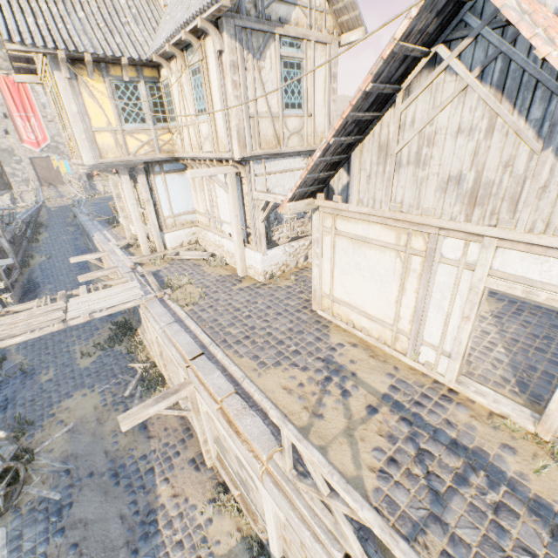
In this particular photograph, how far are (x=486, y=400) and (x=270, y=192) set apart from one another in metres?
7.58

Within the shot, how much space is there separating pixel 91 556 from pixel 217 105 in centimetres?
1104

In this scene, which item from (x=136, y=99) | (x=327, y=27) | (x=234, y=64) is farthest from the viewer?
(x=136, y=99)

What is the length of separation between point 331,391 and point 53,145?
174ft

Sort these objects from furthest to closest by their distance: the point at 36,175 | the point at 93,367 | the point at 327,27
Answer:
1. the point at 36,175
2. the point at 93,367
3. the point at 327,27

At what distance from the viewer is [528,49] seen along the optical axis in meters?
3.12

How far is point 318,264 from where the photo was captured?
719 centimetres

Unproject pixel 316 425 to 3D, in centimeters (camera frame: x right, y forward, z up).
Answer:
(64, 478, -250)

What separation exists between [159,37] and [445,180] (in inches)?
386

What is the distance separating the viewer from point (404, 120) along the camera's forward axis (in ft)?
14.4

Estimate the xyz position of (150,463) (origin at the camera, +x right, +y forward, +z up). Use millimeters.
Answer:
(-3511, 7617, -5034)

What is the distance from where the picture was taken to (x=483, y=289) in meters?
4.36

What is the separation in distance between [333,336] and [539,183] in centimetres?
470

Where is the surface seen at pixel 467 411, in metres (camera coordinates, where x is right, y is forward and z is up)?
(3.27, 4.84, -2.30)

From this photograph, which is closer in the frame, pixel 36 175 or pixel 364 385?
pixel 364 385

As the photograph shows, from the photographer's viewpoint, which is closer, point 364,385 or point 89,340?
point 364,385

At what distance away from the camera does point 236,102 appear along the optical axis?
729cm

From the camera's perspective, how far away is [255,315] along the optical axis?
7895 mm

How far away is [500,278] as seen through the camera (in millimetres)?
4113

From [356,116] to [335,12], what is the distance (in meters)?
6.82

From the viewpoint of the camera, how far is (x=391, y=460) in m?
4.19

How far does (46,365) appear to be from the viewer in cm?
1137

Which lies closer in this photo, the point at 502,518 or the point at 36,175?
the point at 502,518
